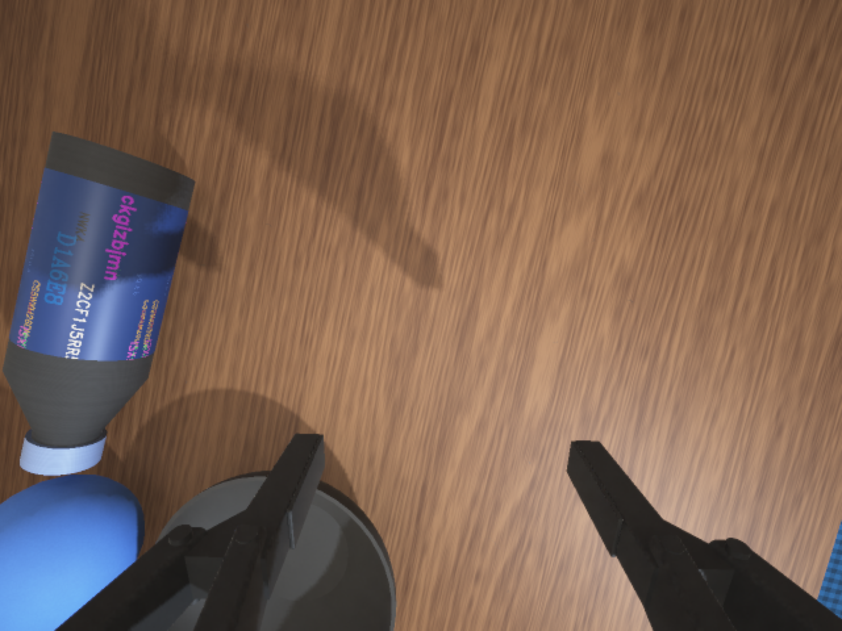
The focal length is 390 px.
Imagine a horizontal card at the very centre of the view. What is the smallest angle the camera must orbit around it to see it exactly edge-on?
85°
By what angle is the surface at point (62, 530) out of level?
62°
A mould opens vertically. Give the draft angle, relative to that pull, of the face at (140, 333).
7°
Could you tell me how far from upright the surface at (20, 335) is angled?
75°
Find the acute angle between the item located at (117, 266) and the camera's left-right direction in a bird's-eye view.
74°
